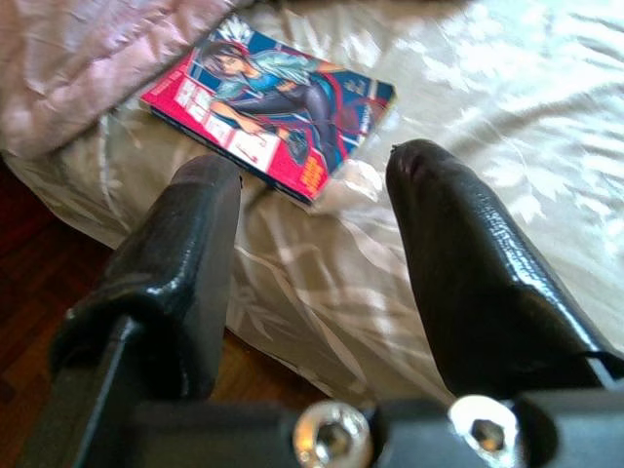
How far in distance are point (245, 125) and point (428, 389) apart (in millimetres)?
294

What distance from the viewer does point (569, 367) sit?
0.063 m

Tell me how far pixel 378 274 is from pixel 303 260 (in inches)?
2.64

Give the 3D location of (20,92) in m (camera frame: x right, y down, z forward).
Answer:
(-0.299, -0.141, 0.409)

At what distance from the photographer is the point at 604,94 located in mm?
428

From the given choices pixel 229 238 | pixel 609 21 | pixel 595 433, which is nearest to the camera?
pixel 595 433

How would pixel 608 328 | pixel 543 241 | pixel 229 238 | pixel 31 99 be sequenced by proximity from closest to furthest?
pixel 229 238
pixel 608 328
pixel 543 241
pixel 31 99

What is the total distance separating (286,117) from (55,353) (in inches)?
13.97

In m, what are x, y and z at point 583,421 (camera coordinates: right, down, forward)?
(0.037, 0.026, 0.052)

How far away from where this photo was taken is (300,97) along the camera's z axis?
0.403m

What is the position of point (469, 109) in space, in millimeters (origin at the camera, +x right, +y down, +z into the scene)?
(173, -125, 415)

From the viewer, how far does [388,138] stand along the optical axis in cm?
39.0

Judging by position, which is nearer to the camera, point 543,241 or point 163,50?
point 543,241

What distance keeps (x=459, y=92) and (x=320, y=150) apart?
0.599ft

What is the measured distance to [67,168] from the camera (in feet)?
1.411

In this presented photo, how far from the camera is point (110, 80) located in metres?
0.408

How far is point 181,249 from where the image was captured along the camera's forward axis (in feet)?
0.216

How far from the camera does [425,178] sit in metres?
0.080

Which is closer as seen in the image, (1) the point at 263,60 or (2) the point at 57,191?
(1) the point at 263,60

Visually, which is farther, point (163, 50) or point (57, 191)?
point (57, 191)

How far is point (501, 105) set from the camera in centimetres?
41.8

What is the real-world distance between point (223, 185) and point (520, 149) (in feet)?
1.295

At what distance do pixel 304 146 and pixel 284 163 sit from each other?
0.027m
